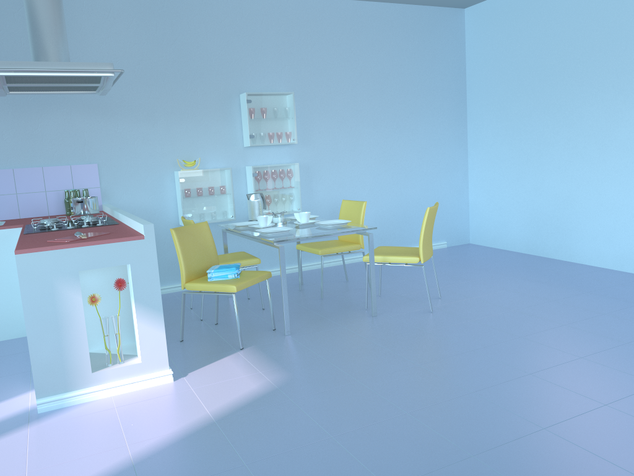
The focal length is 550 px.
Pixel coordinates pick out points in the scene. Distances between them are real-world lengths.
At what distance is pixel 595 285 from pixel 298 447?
2952 millimetres

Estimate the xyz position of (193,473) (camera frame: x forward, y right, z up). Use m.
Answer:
(1.93, -0.43, -0.83)

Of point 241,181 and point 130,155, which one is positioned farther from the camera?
point 241,181

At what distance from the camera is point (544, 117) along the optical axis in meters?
4.97

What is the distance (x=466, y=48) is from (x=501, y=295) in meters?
3.07

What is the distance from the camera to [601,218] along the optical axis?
4548 mm

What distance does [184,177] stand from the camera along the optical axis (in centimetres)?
449

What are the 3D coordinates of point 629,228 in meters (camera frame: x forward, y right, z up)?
(4.33, 2.46, 0.08)

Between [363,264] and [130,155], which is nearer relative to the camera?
[130,155]

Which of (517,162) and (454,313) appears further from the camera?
(517,162)

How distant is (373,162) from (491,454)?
3.84 metres

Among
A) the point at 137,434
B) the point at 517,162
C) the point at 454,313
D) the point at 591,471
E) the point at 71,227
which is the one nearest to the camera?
the point at 591,471

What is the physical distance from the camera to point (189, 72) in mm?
4574

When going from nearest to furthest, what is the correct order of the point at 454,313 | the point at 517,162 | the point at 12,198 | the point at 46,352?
the point at 46,352
the point at 454,313
the point at 12,198
the point at 517,162

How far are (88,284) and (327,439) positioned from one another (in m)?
1.54

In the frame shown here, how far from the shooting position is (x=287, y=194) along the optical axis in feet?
16.1

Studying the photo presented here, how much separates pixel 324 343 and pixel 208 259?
93cm

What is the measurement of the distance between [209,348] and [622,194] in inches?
134

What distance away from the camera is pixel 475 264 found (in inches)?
197

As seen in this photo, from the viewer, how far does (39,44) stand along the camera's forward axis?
3.12 metres

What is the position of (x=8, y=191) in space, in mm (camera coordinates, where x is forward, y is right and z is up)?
(4063, -2280, 346)

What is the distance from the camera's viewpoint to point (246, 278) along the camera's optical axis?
3.27 metres

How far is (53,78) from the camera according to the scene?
3017mm
